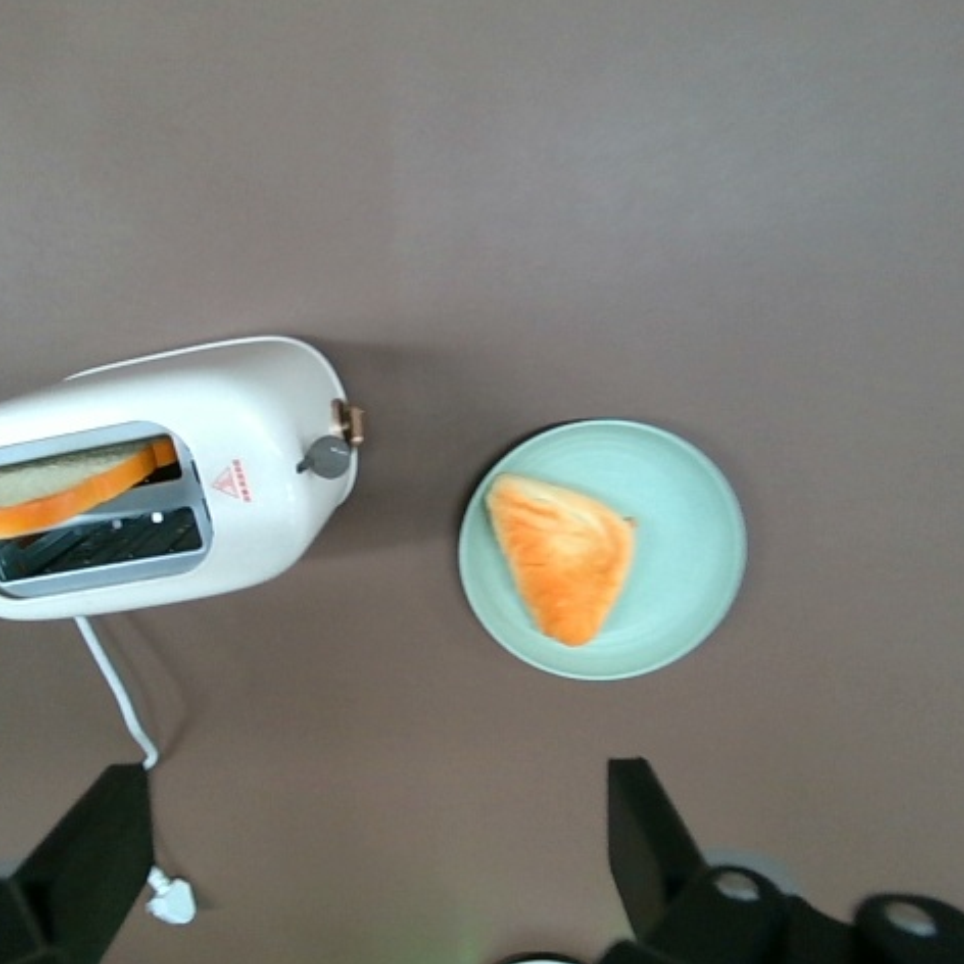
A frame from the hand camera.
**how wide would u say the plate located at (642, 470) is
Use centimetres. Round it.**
Somewhere near 21 cm.

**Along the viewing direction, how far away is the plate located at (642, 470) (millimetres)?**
The plate located at (642, 470) sits about 562 mm away.

